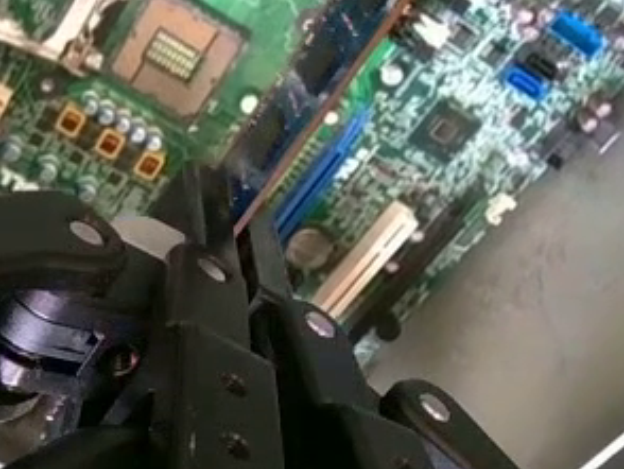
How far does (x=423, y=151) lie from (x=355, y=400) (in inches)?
10.15

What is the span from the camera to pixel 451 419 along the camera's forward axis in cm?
11.8

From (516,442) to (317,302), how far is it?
0.11m

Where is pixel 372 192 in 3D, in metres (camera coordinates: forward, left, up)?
(0.367, -0.025, 0.018)

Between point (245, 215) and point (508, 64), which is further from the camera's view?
point (508, 64)

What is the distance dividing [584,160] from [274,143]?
23.7 centimetres

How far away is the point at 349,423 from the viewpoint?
0.317ft

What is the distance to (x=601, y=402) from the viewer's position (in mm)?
290

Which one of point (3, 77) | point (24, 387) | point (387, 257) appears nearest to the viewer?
point (24, 387)

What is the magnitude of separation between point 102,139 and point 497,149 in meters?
0.16

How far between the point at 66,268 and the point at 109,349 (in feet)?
0.05

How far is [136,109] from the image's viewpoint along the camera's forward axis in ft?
1.10

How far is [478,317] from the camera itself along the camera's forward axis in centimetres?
36.6

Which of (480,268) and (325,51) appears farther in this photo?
(480,268)

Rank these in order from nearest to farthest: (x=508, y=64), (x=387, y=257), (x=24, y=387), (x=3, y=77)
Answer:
(x=24, y=387) < (x=3, y=77) < (x=508, y=64) < (x=387, y=257)

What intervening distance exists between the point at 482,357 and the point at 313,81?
0.23 meters

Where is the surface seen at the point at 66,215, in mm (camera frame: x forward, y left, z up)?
(109, 33, 3)

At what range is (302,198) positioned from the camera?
0.36 meters

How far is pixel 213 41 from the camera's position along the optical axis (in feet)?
1.06

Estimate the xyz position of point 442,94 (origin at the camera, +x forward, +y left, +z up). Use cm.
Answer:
(34.8, -5.1, 5.6)

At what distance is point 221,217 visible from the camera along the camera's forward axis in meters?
0.14

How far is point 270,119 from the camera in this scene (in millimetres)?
152

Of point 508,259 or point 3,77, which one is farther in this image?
point 508,259
